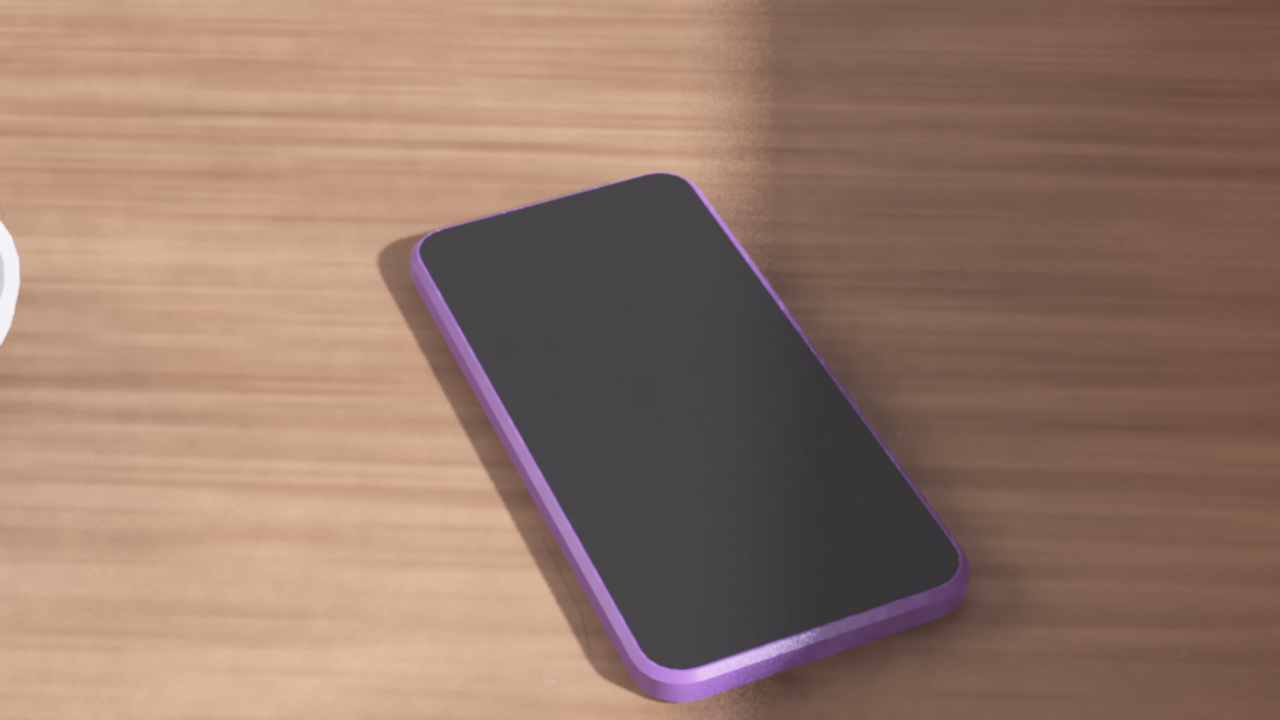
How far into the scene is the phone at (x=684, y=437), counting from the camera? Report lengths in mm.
Measured from the camera, the phone at (x=684, y=437) is 458 millimetres away.
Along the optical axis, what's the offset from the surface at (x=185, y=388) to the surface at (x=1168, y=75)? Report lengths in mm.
Depth-wise, the surface at (x=1168, y=75) exceeds the surface at (x=185, y=388) by 81 millimetres.
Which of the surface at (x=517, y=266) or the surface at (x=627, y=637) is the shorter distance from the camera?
Depth-wise, of the surface at (x=517, y=266) and the surface at (x=627, y=637), the nearer is the surface at (x=627, y=637).
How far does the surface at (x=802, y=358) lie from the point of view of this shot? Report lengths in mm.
The camera is separated from the surface at (x=802, y=358) by 475 millimetres.
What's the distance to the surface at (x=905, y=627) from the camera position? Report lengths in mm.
The image puts the surface at (x=905, y=627) at a depth of 428 millimetres.
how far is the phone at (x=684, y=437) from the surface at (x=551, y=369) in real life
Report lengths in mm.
distance from the surface at (x=551, y=369) to the phone at (x=684, y=437) is roughly 34 millimetres
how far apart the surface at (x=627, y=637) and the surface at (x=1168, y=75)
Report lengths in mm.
The Euclidean distance from the surface at (x=627, y=637) to the surface at (x=1168, y=75) measures 229 millimetres.
